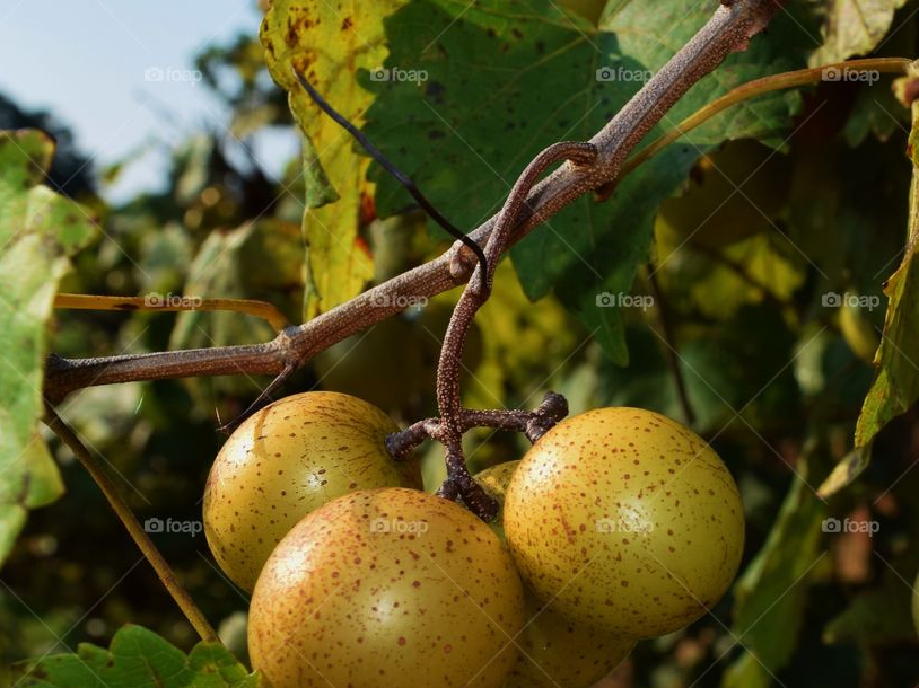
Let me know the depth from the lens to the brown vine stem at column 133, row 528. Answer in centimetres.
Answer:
16.8 centimetres
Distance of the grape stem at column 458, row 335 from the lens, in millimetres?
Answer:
162 millimetres
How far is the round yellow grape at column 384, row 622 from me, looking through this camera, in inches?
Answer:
5.9 inches
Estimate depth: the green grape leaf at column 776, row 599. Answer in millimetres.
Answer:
259 millimetres
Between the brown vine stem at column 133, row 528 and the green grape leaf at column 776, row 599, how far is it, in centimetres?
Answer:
12.7 centimetres
